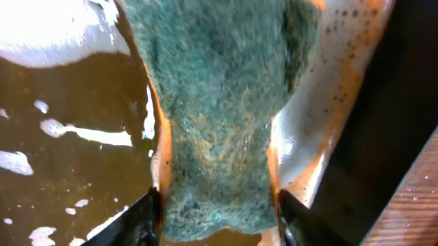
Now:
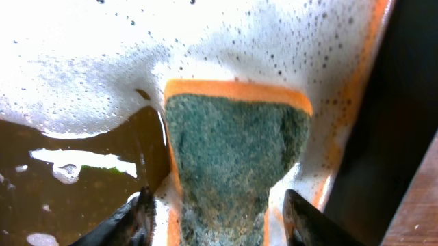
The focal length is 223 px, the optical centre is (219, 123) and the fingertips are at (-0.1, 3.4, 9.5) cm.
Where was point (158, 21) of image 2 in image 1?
out of view
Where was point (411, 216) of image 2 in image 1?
[423, 166]
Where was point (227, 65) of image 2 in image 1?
out of view
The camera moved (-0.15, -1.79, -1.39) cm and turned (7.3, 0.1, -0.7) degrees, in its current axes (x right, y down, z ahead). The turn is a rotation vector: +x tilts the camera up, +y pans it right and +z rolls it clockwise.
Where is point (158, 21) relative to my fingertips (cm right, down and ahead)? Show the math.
Same point in image 1: out of view, so can't triangulate
Depth ≈ 7.7 cm
Right of the camera = (x - centre x) × depth / focal length = (158 - 219) × 7.7 / 223 = -2.1 cm
Down from the camera = (y - centre y) × depth / focal length = (21 - 123) × 7.7 / 223 = -3.5 cm
Offset = (right, down, depth) - fingertips = (-2.1, -3.5, 7.7) - (-0.1, 3.4, 9.5) = (-2.0, -6.9, -1.8) cm
Between the fingers? no
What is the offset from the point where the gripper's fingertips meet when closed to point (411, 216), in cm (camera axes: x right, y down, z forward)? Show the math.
Same point in image 1: (423, 166)
Lens distortion: small
With the camera's turn undone = (423, 166) rotated by (-7.3, -0.1, 0.7) degrees = (429, 199)
Parallax in x = 429 - 411 = 18 px
Pixels from centre = 429 - 219 = 210 px
Depth = (focal length × move right - pixels from centre × move ahead) / parallax = (223 × (-0.15) - 210 × (-1.39)) / 18 = (-33.45 - (-291.9)) / 18 = 258.45 / 18 = 14.4 cm
Right of the camera ≈ 12.6 cm
Down from the camera ≈ 6.1 cm
Offset = (right, down, depth) - fingertips = (12.6, 6.1, 14.4) - (-0.1, 3.4, 9.5) = (12.7, 2.7, 4.9) cm
Between the fingers? no
